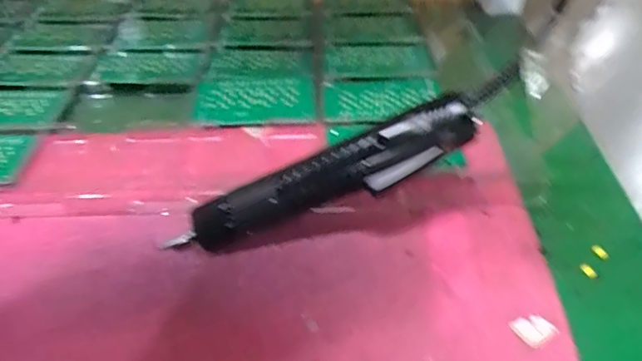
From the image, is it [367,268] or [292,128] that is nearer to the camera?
[367,268]

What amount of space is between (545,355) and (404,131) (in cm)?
15.4

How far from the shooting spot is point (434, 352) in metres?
0.278

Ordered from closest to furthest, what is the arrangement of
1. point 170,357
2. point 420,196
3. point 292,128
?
point 170,357 → point 420,196 → point 292,128

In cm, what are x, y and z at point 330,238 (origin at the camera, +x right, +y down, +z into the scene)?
(0.7, 4.0, 34.0)

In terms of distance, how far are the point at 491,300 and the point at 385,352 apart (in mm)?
76

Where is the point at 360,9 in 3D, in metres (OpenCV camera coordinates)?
(0.047, -0.203, 0.576)

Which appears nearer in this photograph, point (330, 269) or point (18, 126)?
point (330, 269)

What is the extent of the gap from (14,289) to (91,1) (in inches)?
16.70

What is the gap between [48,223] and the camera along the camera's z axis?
355 mm

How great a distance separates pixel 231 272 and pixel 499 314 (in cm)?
17.1

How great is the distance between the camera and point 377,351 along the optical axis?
0.920 ft

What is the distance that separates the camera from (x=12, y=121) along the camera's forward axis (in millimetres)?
432

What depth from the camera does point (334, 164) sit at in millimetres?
315

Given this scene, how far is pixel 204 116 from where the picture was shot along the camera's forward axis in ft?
1.404

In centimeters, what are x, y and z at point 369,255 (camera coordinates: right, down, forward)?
(3.3, 5.1, 32.9)

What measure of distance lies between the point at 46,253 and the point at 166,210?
0.282 ft

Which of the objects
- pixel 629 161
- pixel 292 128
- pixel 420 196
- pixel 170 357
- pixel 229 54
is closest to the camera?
pixel 170 357

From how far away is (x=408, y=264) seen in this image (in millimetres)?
324

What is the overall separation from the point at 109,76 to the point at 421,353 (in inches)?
15.04

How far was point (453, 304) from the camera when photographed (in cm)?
30.0

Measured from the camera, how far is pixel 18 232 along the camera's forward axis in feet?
1.162

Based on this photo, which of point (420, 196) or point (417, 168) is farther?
point (420, 196)
